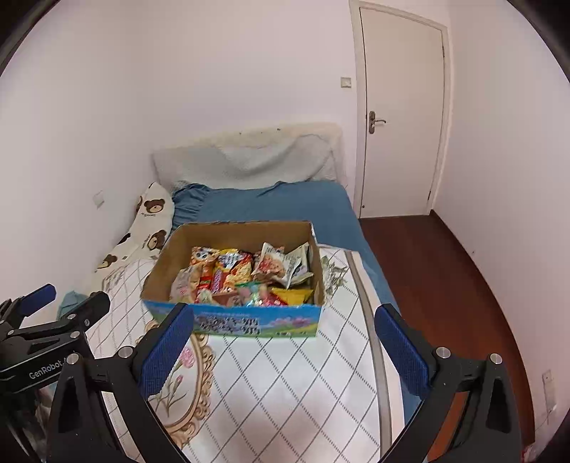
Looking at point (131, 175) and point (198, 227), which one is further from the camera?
point (131, 175)

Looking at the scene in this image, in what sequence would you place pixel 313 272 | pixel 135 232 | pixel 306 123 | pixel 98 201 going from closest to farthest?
pixel 313 272
pixel 98 201
pixel 135 232
pixel 306 123

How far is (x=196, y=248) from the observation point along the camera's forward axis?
20.52 inches

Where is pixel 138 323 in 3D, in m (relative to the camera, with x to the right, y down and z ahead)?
(-0.341, 0.192, 0.404)

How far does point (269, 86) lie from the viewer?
1250mm

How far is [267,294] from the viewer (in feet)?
1.41

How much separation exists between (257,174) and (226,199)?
0.30 metres

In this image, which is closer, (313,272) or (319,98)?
(313,272)

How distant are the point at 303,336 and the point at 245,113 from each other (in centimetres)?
151.5

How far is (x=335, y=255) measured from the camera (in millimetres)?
569

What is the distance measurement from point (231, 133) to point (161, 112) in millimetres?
617

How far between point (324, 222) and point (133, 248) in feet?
3.78

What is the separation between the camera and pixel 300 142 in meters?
1.47

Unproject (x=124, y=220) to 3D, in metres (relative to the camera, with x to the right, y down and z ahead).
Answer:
(-1.087, -0.141, 1.201)

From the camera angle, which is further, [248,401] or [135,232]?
[135,232]

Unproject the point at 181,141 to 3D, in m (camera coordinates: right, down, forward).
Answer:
(-0.819, -0.784, 1.470)

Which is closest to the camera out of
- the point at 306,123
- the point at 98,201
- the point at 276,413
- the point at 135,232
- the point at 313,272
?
the point at 276,413

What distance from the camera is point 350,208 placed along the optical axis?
1.31 m

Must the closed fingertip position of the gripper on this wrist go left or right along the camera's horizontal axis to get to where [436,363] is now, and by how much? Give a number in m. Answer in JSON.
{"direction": "right", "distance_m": 0.055}

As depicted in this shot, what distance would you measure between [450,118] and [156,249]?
2.44m

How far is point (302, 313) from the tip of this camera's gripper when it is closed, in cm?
22.1

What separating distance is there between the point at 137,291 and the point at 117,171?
113.6 centimetres

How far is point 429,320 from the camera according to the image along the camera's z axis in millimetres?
1085

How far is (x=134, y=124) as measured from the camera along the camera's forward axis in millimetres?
1205

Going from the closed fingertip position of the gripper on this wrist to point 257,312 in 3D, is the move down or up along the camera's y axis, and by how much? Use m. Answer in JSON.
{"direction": "down", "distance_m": 0.073}

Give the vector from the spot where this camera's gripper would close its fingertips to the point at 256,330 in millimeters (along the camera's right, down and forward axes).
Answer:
(-52, 123, 240)

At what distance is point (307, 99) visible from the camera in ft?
4.32
